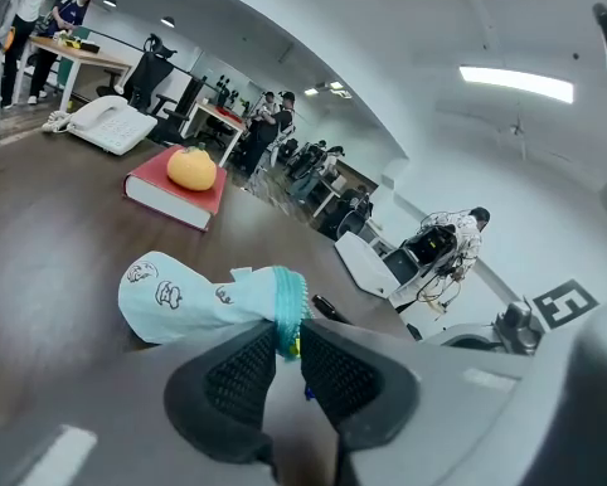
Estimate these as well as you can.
Pixel column 431, row 327 and pixel column 435, row 166: which of them is farther from the lens?
(1) pixel column 431, row 327
(2) pixel column 435, row 166
-> (2)
Which lies at a shorter distance from the camera: pixel column 389, row 315 or pixel column 262, row 195?
(1) pixel column 262, row 195
(2) pixel column 389, row 315
-> (2)
Where along the depth axis is pixel column 447, row 147, counting from the camera?
(1) 2.7 m
(2) 0.8 m
(3) 1.5 m
-> (1)
Compute the depth of pixel column 299, row 87 in camera coordinates.
(1) 0.6 m
(2) 4.3 m
(3) 1.1 m
(4) 2.2 m
-> (2)
